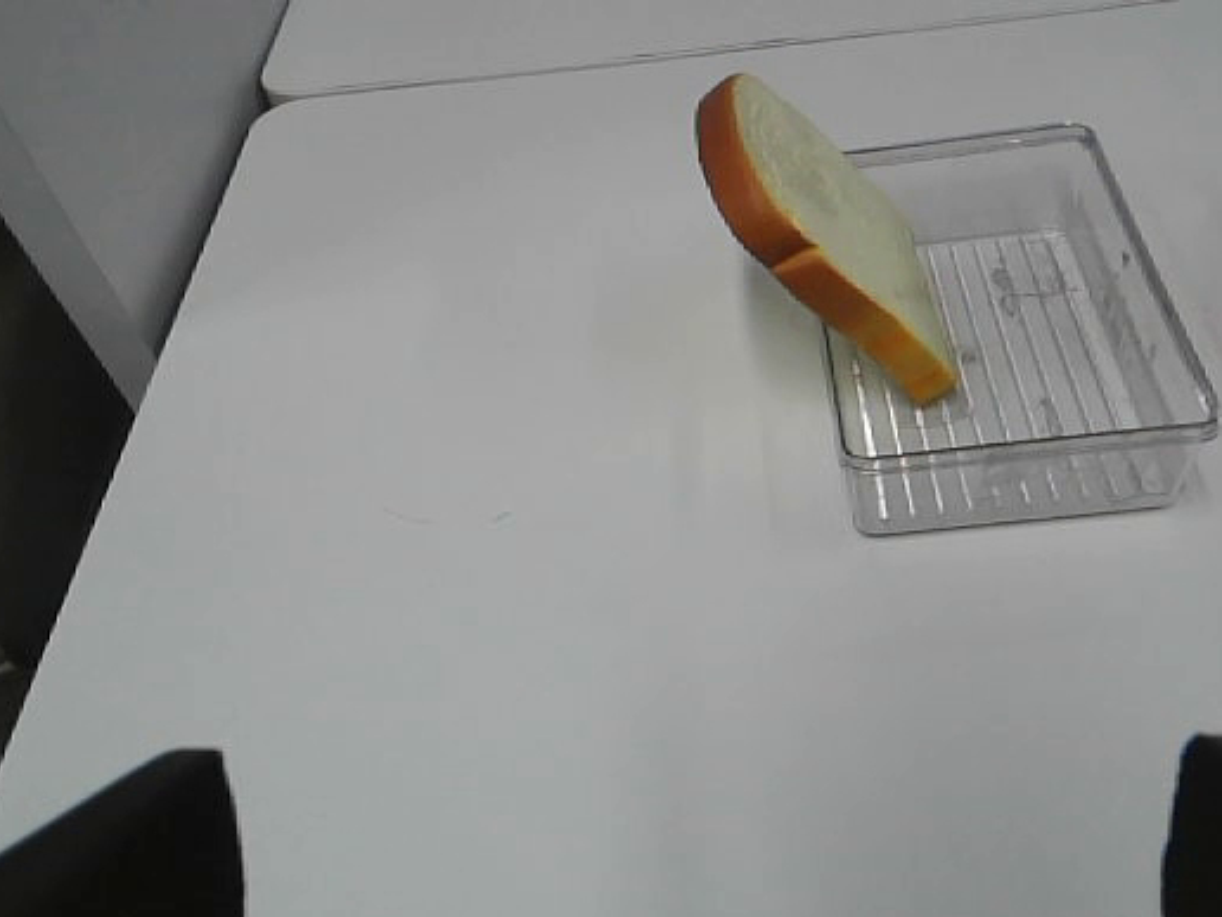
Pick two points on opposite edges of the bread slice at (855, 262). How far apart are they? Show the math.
Actual span ≈ 14.5 cm
Edges: (699, 106), (955, 362)
Span in the image = sqrt((955 - 699)^2 + (362 - 106)^2) = 362 px
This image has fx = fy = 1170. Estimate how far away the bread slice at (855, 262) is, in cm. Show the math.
Distance from the camera = focal length * actual span / span in the image = 1170 * 14.5 / 362 = 46.9 cm
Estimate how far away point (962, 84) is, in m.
0.639
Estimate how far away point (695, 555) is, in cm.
45.1
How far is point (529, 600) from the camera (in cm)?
44.4
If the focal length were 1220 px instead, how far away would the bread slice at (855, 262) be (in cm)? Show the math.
Distance from the camera = focal length * actual span / span in the image = 1220 * 14.5 / 362 = 48.9 cm
